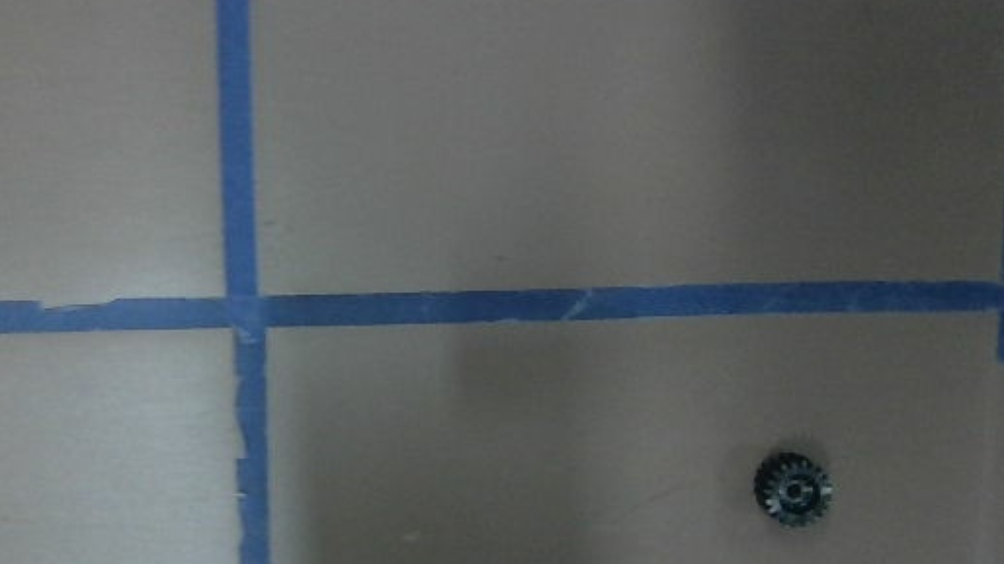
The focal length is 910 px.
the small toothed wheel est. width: 2.3 centimetres
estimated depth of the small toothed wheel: 28.9 centimetres
